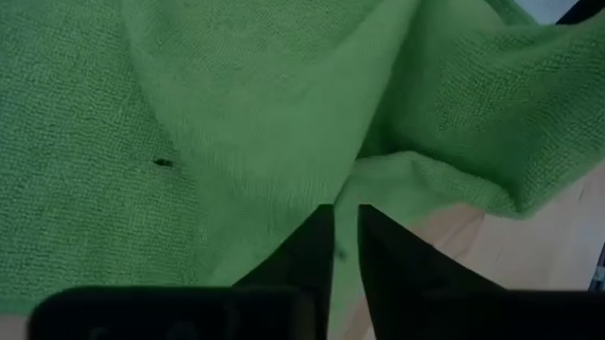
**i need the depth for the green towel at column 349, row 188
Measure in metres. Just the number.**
0.183

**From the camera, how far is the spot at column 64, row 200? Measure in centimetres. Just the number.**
14.9

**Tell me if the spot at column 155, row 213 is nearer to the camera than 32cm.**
Yep

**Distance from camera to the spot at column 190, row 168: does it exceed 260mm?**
Nope

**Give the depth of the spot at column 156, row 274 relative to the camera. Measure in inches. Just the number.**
6.4

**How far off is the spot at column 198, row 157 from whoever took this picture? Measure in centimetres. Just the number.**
16.6

